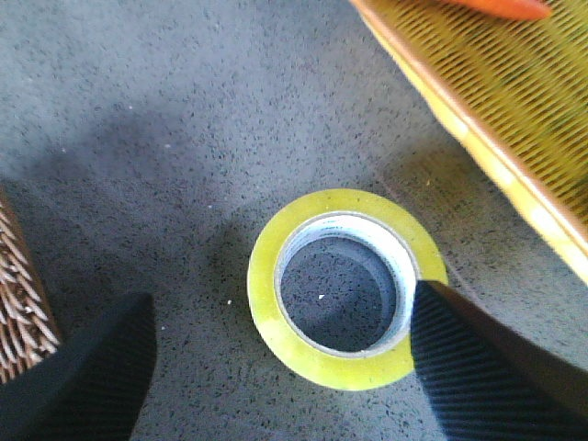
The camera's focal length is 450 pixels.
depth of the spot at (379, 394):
0.280 meters
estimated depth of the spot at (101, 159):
0.339 meters
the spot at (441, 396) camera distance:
0.095 meters
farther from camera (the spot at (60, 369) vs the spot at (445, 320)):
the spot at (445, 320)
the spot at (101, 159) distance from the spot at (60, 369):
0.292 meters
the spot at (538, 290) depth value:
0.295 meters
